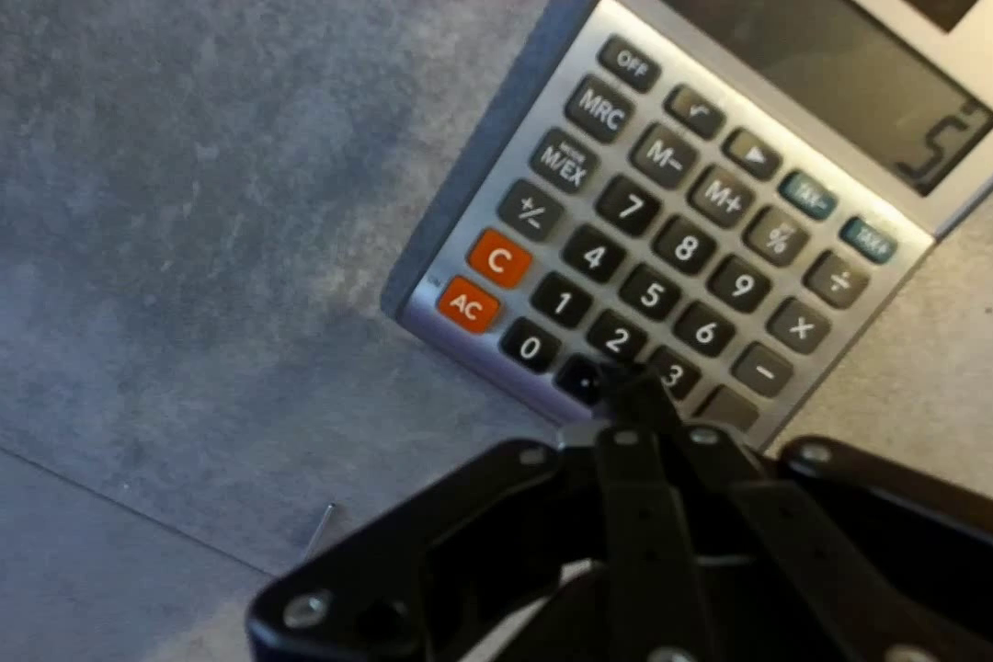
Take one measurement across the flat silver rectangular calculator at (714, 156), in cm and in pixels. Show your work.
Real span ≈ 11.2 cm
Opposite edges: (527, 46), (909, 272)
Apparent span = √((909 − 527)² + (272 − 46)²) = 444 px
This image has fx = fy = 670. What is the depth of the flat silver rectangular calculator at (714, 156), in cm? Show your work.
Distance from the camera = focal length × real span ÷ apparent span = 670 × 11.2 ÷ 444 = 16.9 cm
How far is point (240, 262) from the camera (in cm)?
18.2
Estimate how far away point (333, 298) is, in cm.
18.4
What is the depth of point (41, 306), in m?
0.184
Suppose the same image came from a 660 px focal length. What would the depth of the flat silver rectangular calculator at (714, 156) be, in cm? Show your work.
Distance from the camera = focal length × real span ÷ apparent span = 660 × 11.2 ÷ 444 = 16.6 cm
